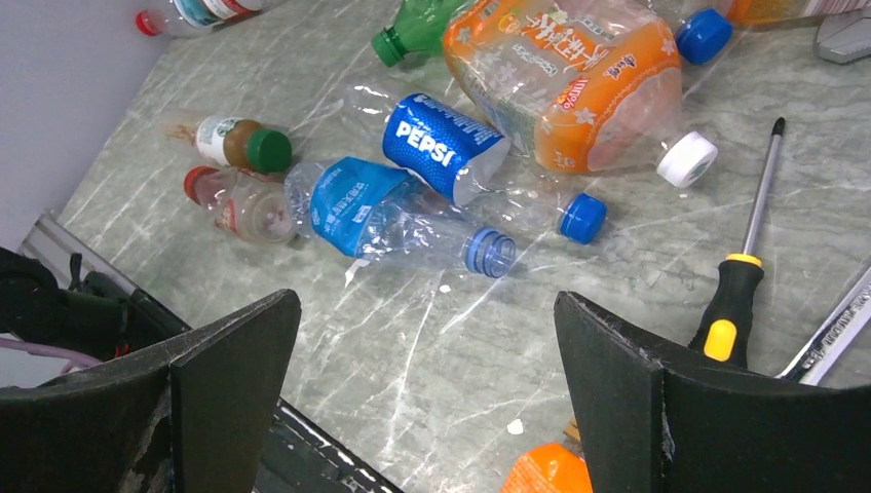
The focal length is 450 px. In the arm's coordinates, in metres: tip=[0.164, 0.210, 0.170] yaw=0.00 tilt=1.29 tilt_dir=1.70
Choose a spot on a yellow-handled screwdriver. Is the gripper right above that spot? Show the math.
Yellow-handled screwdriver: at (721, 338)
Where the gripper would land: (541, 362)
Gap right in the image ~ 0.099 m
Gap up in the image ~ 0.003 m
Image right, in the arm's axes = (cos(yaw), sin(yaw)) = (cos(0.00), sin(0.00)) = (1.000, 0.000)
Image up, in the arm's axes = (-sin(yaw), cos(yaw)) = (0.000, 1.000)
Move = gap right * image right + gap up * image up = 0.099 * (1.000, 0.000) + 0.003 * (0.000, 1.000) = (0.099, 0.003) m
Goal = tip + move = (0.164, 0.210) + (0.099, 0.003) = (0.263, 0.213) m
Distance to move = sqrt(0.099**2 + 0.003**2) = 0.099 m
Lined up (within 0.02 m)? 0.099 >= 0.02, so no
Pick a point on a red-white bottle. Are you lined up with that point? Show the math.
Red-white bottle: at (240, 197)
Where the gripper would land: (541, 362)
Gap right in the image ~ -0.223 m
Gap up in the image ~ 0.137 m
Image right, in the arm's axes = (cos(yaw), sin(yaw)) = (cos(0.00), sin(0.00)) = (1.000, 0.000)
Image up, in the arm's axes = (-sin(yaw), cos(yaw)) = (0.000, 1.000)
Move = gap right * image right + gap up * image up = -0.223 * (1.000, 0.000) + 0.137 * (0.000, 1.000) = (-0.223, 0.137) m
Goal = tip + move = (0.164, 0.210) + (-0.223, 0.137) = (-0.059, 0.347) m
Distance to move = sqrt((-0.223)**2 + 0.137**2) = 0.262 m
Lined up (within 0.02 m)? 0.262 >= 0.02, so no
